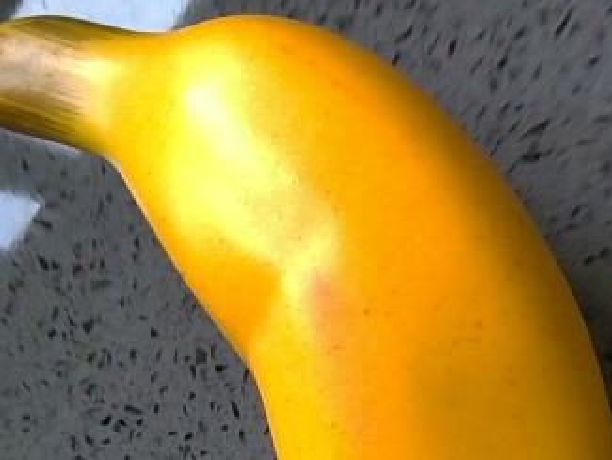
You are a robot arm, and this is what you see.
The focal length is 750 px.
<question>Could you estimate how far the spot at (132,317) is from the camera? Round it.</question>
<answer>5 inches</answer>
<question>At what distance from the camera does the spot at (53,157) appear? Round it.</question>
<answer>6 inches</answer>
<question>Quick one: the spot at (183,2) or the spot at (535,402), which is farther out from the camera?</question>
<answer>the spot at (183,2)</answer>
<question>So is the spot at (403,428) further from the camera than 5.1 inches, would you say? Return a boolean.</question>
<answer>false</answer>
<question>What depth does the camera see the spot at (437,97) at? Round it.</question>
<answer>5 inches</answer>
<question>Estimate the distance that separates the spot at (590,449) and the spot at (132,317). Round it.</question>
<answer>4 inches</answer>
